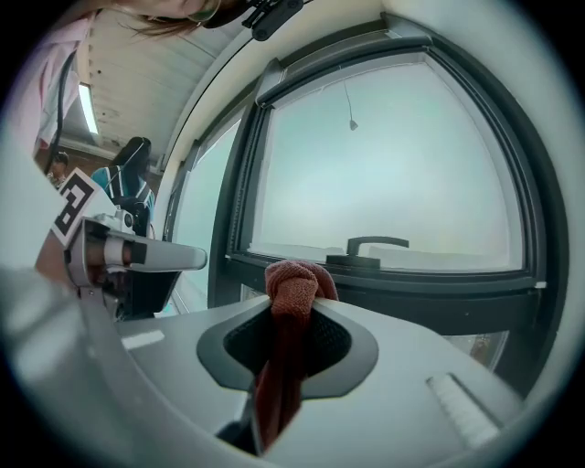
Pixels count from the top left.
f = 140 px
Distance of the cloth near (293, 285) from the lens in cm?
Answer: It's roughly 8.7 centimetres from the lens.
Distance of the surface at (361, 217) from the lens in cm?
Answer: It's roughly 31.7 centimetres from the lens.
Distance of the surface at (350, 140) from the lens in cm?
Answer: It's roughly 38.1 centimetres from the lens.
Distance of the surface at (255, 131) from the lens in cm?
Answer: It's roughly 56.9 centimetres from the lens.
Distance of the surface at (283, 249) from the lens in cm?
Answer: It's roughly 43.8 centimetres from the lens.
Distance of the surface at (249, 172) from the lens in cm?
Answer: It's roughly 53.6 centimetres from the lens.
